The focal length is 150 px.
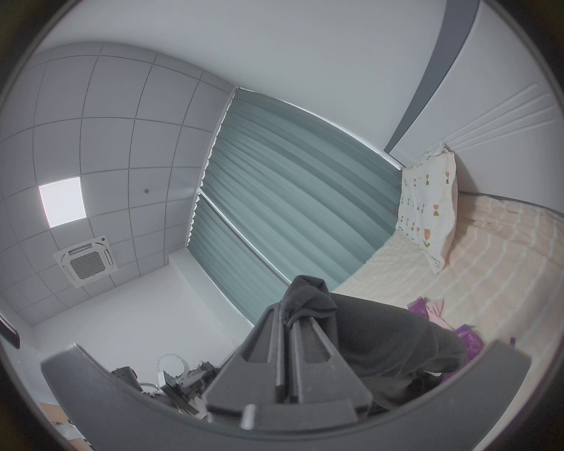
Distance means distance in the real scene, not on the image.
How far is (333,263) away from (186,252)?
3148 mm

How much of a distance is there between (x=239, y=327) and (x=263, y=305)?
811 millimetres

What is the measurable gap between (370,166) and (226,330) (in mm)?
3364

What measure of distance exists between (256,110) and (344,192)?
1.471m

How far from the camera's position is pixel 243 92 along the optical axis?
5.323ft

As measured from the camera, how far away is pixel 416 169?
0.592 meters

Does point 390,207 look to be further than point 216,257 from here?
No

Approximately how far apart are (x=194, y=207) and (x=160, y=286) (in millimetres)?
1845

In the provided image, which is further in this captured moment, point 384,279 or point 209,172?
point 209,172

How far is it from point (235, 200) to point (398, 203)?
6.492 feet

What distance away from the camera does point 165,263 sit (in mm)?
2939

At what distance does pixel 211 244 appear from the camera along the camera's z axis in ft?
8.724

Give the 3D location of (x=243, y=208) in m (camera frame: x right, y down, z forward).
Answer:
(-0.537, -0.239, 2.078)

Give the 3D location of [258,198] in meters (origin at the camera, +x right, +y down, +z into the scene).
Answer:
(-0.301, -0.351, 1.916)

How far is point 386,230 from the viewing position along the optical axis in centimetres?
130.3

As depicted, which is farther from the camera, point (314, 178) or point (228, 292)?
point (228, 292)

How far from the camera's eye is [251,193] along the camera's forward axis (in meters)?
1.949

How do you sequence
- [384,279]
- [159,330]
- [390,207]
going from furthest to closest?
[159,330], [390,207], [384,279]

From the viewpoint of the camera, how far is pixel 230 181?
207.8 centimetres

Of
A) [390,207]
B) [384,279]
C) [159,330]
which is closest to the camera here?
[384,279]

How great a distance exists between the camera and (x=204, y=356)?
2018 mm

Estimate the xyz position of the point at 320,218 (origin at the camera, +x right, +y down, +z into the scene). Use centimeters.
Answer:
(40.9, -8.3, 159.6)

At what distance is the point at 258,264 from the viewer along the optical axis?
7.203ft
